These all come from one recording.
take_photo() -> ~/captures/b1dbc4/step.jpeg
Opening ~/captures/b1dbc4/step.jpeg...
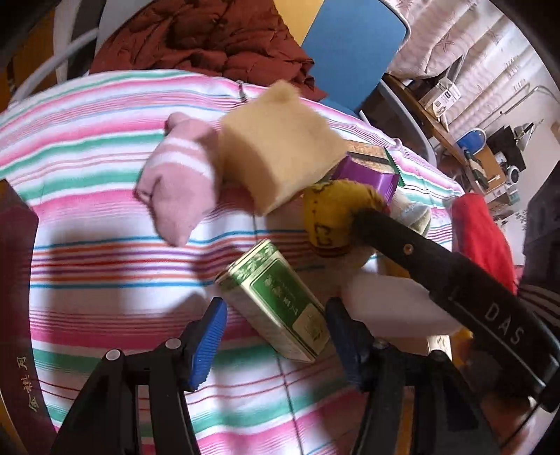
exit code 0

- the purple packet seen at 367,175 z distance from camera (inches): 7.2
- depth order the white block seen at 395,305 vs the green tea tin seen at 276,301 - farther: white block
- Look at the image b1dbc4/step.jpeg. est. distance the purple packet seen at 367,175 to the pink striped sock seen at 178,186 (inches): 6.4
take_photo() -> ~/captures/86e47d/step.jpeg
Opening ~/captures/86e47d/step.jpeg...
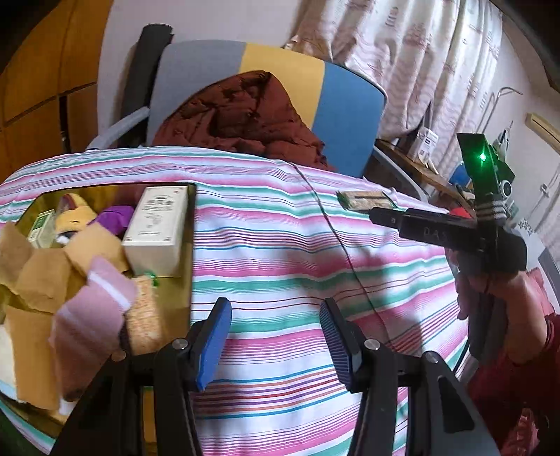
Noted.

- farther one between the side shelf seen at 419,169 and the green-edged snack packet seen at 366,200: side shelf
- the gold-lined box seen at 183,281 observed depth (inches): 7.9
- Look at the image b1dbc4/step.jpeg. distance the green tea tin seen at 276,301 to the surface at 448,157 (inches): 62.9
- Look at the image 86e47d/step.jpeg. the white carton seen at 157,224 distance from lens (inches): 7.0
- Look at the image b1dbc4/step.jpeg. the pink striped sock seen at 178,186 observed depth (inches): 4.7
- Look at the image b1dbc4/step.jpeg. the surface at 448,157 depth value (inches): 39.8
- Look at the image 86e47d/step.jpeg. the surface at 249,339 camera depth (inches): 6.9
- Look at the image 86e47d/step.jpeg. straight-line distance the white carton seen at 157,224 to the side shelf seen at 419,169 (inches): 49.9
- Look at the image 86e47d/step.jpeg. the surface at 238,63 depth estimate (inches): 26.0
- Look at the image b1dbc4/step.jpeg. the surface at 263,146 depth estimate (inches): 4.3
